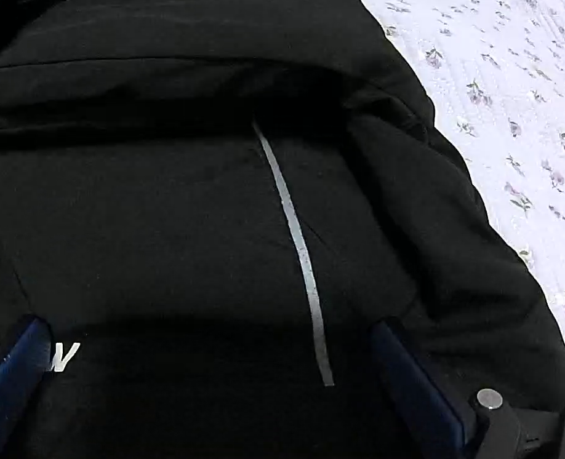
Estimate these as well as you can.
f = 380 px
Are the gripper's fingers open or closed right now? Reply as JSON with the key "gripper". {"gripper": "open"}
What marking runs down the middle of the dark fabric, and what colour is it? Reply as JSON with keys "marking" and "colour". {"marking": "thin stripe", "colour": "grey"}
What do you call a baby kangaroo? A joey
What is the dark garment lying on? A white floral fabric
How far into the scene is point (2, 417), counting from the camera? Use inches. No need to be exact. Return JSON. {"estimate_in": 2}
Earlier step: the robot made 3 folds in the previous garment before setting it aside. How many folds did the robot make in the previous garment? 3 folds
